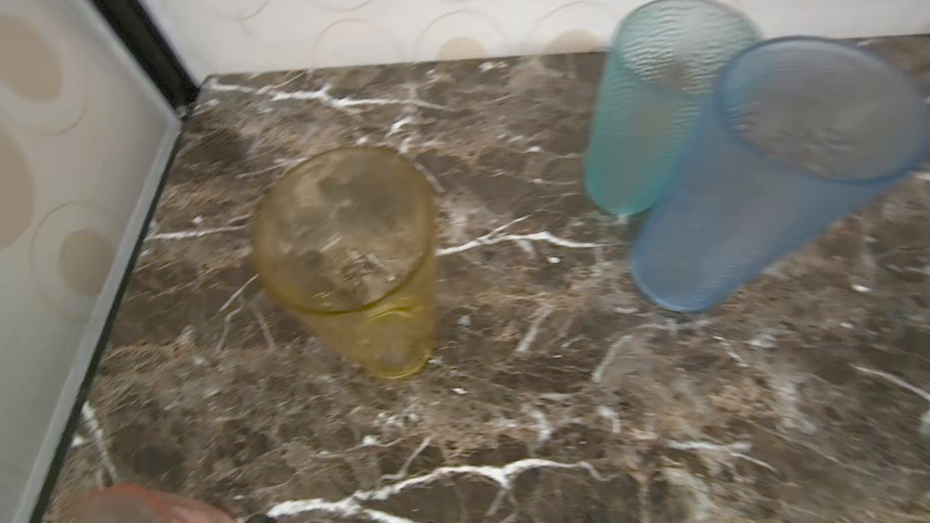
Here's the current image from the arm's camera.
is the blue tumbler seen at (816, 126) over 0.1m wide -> No.
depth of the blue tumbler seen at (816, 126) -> 0.210m.
